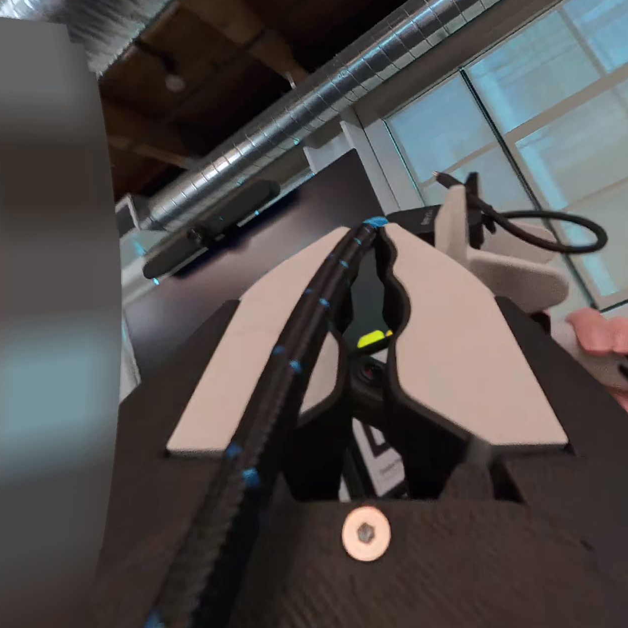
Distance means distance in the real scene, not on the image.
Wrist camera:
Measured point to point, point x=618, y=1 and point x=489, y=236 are 3.39 metres apart.
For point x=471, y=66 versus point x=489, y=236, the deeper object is point x=471, y=66.
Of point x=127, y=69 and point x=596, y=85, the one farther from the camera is point x=127, y=69.
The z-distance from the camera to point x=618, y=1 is 2.14 metres.
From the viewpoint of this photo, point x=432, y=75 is 2.80 metres away.
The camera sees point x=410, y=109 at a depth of 3.00 metres.
